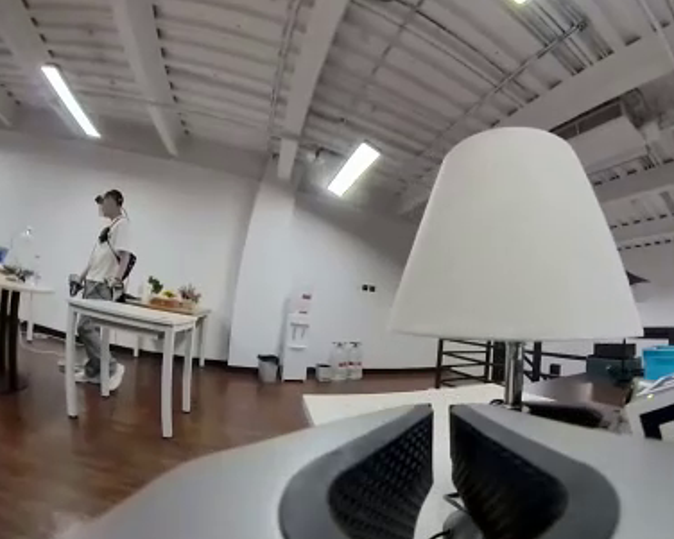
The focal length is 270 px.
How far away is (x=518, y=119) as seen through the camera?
179.3cm

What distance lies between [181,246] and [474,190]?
12.409ft

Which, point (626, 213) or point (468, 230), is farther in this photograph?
point (626, 213)

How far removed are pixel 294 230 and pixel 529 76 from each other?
3.085 meters

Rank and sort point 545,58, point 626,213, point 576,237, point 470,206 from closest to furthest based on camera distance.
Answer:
point 576,237 → point 470,206 → point 545,58 → point 626,213

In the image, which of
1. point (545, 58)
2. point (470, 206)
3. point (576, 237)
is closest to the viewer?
point (576, 237)

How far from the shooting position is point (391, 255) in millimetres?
3989

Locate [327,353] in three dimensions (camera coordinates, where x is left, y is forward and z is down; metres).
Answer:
(0.160, 3.596, 1.111)

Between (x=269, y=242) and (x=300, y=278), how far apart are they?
586 millimetres

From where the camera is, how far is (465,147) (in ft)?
0.635

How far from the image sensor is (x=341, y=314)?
3.710 meters

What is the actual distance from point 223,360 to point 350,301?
1795 mm

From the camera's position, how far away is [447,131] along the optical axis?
8.014 ft

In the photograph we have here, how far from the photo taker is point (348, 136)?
2961mm

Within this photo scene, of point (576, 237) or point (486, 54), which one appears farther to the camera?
point (486, 54)

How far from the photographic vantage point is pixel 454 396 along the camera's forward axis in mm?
612

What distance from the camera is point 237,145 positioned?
3.568m

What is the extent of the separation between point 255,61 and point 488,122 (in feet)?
7.226

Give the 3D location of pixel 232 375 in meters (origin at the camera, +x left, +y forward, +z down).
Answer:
(1.238, 3.085, 1.176)

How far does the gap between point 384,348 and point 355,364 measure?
1.851ft

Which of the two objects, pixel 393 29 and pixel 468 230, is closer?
pixel 468 230

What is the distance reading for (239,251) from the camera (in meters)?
3.555

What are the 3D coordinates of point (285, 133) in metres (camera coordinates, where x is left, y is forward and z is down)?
(0.551, 2.592, -1.312)
